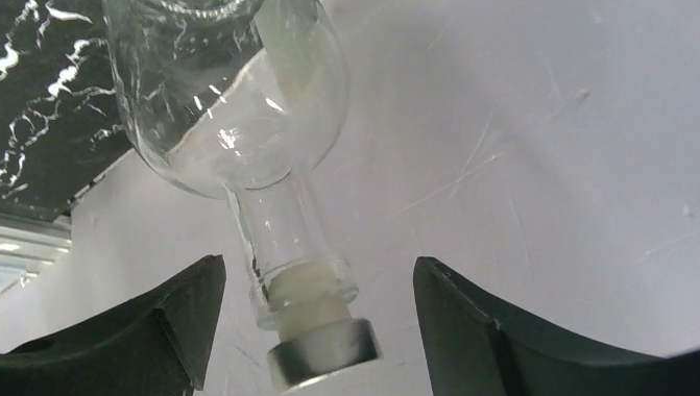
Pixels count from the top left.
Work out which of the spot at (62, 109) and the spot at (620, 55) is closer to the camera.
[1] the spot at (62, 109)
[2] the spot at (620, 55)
2
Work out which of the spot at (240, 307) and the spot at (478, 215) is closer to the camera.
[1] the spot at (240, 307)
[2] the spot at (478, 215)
2
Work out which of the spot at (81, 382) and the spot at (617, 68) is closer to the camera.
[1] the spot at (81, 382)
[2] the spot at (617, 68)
1
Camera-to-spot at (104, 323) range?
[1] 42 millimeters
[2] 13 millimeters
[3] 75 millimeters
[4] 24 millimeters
3
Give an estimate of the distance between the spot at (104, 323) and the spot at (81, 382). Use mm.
15 millimeters
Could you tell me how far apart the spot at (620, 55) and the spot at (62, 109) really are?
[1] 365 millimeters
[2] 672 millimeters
1
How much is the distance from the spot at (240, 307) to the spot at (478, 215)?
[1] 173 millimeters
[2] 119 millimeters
1
